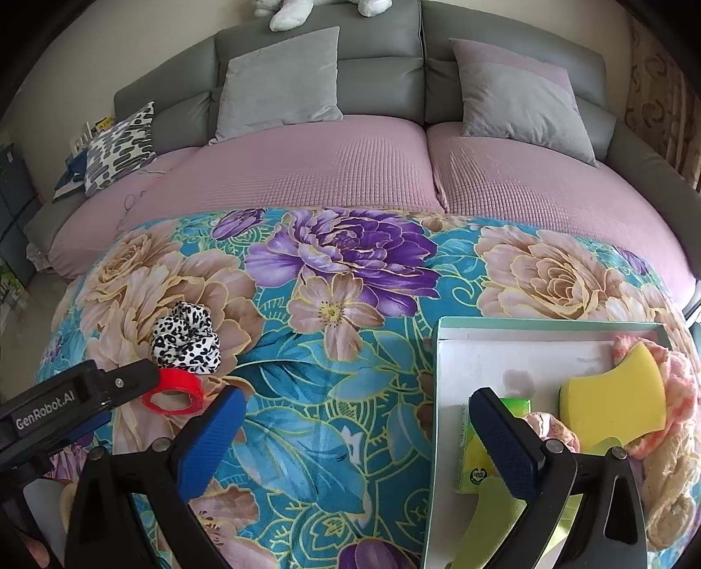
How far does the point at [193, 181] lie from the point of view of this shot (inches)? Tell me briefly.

I'd estimate 17.6in.

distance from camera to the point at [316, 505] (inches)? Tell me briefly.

It's roughly 5.5in from the lens.

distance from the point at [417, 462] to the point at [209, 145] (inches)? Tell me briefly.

Looks like 34.7in.

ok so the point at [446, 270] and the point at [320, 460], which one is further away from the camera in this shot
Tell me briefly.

It's the point at [446, 270].

